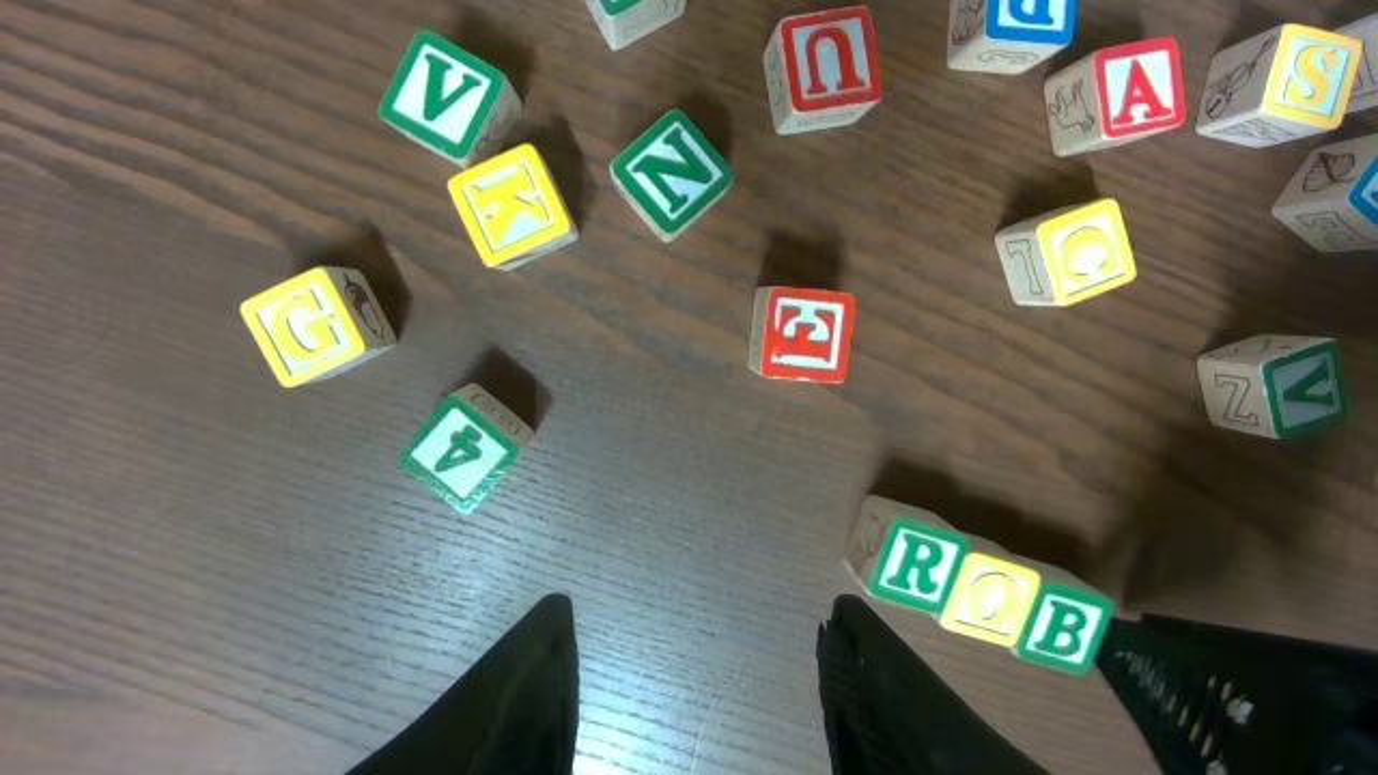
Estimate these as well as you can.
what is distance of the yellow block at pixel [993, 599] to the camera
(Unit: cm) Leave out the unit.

24.8

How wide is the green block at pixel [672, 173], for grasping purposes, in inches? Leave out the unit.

1.2

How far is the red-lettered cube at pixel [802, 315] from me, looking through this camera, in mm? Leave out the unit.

232

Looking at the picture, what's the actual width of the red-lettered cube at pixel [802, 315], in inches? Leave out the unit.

1.3

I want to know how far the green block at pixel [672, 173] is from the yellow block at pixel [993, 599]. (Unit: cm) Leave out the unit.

18.5

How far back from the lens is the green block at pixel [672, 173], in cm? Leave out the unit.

22.3

